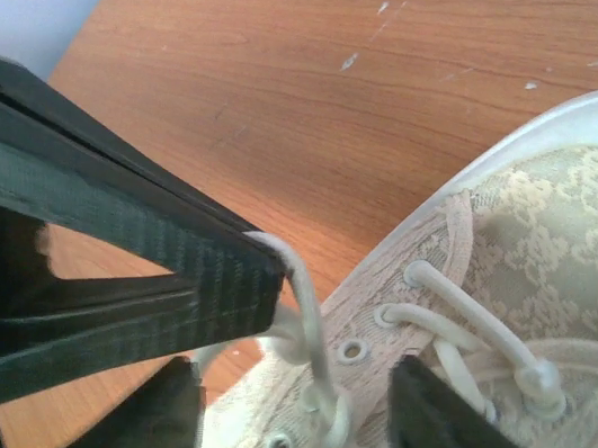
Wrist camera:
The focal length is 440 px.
The spot at 515,146 closer than the spot at 80,428?
Yep.

Is the spot at 128,106 set back farther from the camera than the spot at 98,334?
Yep.

Which would the camera see as farther away: the spot at 540,215 or the spot at 175,30?
spot at 175,30

Taking 0.2 meters as the threshold, is the spot at 339,413 beyond it from the camera?
Nope.

How far does the spot at 128,106 sit from the spot at 175,30? In meters, please. No need to be exact.
0.08

Could you work out the distance between the spot at 339,413 and the spot at 80,428? In meters, please. No need to be exact.
0.21

If you measured straight from the spot at 540,215 to the spot at 515,146 with a ruler, what would you get? In meters, please. No need to be exact.
0.02

